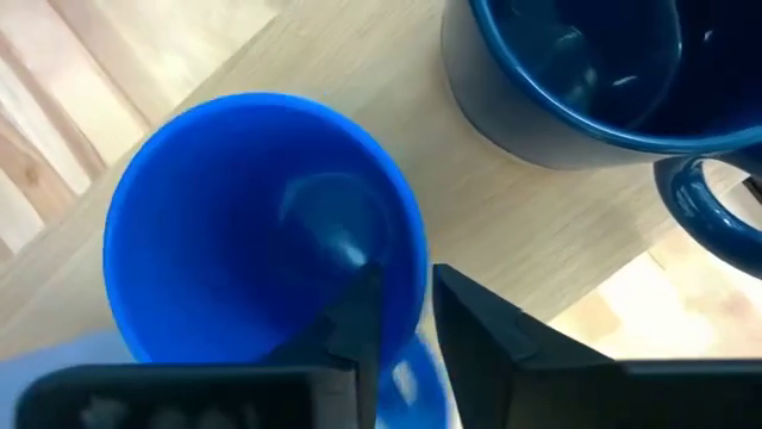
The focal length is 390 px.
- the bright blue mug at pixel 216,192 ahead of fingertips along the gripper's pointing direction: 0.03m
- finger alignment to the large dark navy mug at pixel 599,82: right: 0.09m, up: 0.05m
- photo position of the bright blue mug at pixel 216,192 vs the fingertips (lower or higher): higher
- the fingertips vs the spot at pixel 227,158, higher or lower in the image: lower
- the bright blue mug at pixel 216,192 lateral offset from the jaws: left: 0.07m
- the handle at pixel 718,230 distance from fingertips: 0.11m
